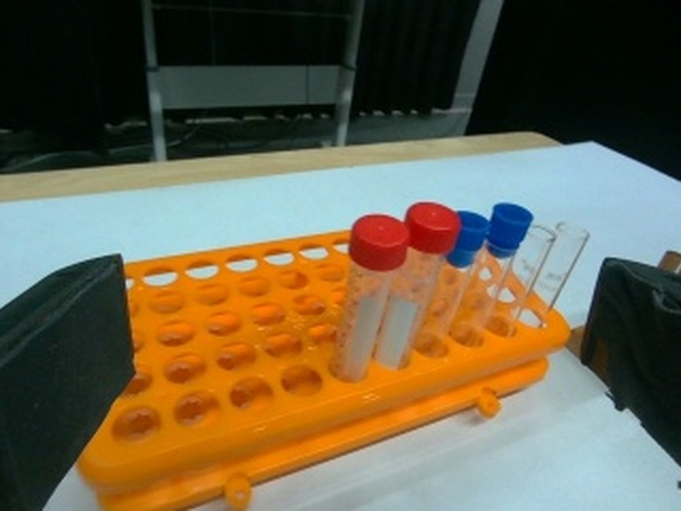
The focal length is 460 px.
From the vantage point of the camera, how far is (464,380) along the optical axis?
0.229 metres

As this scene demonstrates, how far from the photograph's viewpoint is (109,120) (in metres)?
2.002

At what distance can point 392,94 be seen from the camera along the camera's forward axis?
8.422ft

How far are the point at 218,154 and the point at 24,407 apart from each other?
1995mm

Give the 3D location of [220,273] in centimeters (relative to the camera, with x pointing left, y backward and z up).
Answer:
(6.7, -25.2, -1.0)

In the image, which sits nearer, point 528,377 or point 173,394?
point 173,394

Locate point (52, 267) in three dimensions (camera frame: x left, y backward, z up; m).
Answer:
(0.199, -0.306, -0.008)

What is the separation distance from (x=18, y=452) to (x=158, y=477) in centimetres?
12.5

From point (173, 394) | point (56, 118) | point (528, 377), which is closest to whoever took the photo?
point (173, 394)

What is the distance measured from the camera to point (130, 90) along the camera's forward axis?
1.978 metres

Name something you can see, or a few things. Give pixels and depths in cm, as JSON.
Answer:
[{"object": "rack", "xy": [213, 373], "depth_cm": 19.6}]

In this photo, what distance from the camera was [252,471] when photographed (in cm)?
19.4

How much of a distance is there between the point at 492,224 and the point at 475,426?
118 mm

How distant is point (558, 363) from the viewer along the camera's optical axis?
0.302 meters

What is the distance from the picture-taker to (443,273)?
7.81 inches

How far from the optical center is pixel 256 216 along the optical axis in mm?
397

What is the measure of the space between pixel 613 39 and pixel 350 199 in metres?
1.076

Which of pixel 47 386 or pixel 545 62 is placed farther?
pixel 545 62
